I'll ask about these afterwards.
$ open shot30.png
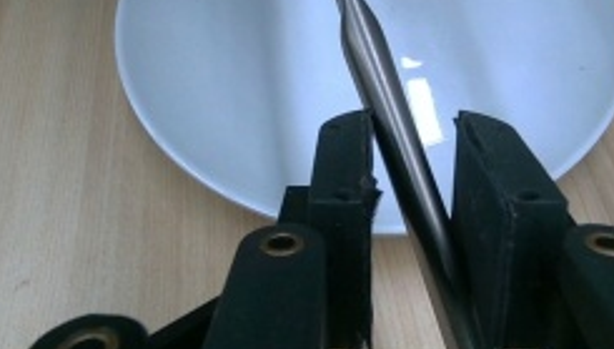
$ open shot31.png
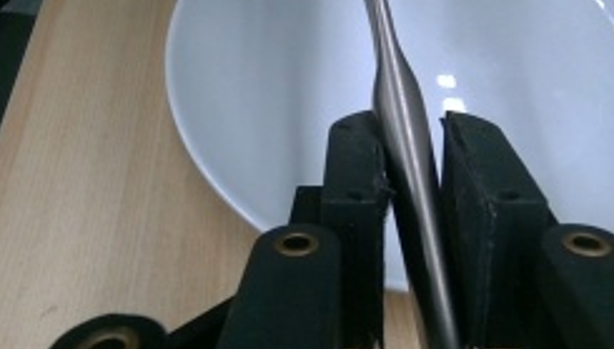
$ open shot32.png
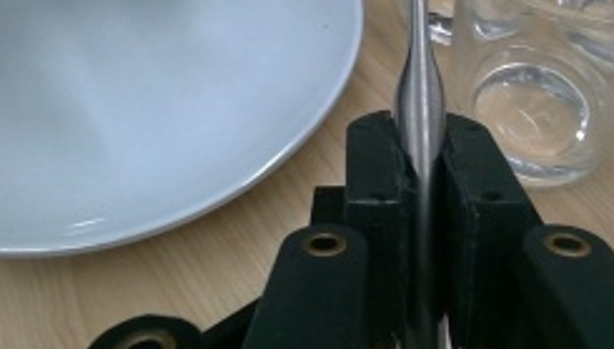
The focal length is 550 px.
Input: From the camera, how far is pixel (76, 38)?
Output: Around 24.6 centimeters
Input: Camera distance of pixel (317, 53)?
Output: Around 21.3 centimeters
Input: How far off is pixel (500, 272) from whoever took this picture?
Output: Around 7.5 centimeters
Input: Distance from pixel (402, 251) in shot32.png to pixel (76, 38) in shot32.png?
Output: Around 21.4 centimeters
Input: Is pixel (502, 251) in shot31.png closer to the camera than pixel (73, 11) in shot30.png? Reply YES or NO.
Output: YES
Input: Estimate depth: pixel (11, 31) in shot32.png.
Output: Around 24.9 centimeters
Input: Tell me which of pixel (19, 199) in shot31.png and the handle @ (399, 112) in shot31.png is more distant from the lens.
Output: Pixel (19, 199) in shot31.png
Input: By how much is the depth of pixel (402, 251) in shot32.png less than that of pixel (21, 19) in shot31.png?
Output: 26.8 centimeters
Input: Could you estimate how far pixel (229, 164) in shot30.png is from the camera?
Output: Around 18.7 centimeters
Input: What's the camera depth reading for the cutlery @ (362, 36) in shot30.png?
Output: Around 10.4 centimeters
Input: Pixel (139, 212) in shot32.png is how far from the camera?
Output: Around 17.9 centimeters
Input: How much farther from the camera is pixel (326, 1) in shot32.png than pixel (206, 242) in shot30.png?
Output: 3.0 centimeters
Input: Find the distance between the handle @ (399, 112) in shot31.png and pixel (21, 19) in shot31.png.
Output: Around 33.1 centimeters
